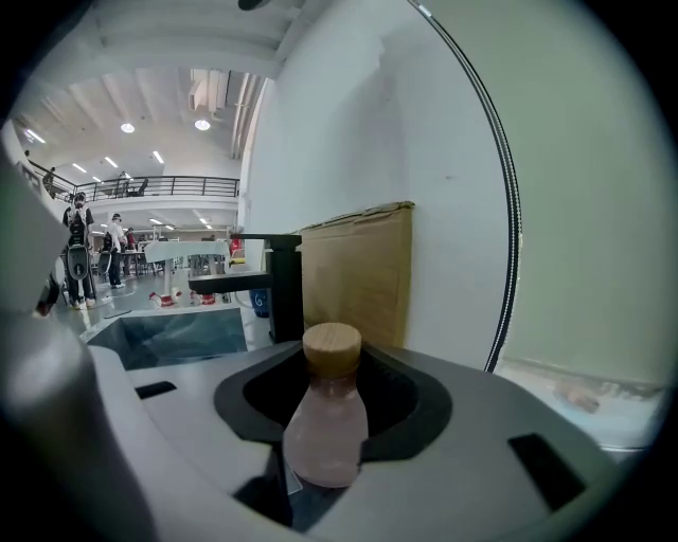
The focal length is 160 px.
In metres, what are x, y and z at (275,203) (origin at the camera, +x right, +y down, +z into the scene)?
(-0.291, -0.300, 0.704)

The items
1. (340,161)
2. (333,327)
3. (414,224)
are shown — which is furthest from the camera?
(340,161)

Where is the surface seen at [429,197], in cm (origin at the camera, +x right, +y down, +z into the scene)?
(9.6, -7.2, 14.5)

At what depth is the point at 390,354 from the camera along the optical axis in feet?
0.25

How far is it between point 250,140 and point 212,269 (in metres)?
5.82

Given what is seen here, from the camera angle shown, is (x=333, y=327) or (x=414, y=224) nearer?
(x=333, y=327)

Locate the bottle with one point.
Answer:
(326, 423)

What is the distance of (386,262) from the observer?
177mm

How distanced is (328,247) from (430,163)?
196 millimetres

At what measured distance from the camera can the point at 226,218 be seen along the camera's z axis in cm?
532.4

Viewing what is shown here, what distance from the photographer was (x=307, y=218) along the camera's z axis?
1.345 feet

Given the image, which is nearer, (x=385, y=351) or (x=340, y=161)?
(x=385, y=351)

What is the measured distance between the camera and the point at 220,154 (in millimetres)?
4528

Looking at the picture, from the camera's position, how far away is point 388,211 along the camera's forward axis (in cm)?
17.1

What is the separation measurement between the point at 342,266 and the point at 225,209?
6937mm

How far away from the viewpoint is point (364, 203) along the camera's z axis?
9.64 inches

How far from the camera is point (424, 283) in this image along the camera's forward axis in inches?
6.08

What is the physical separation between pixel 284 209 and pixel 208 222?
6554 millimetres
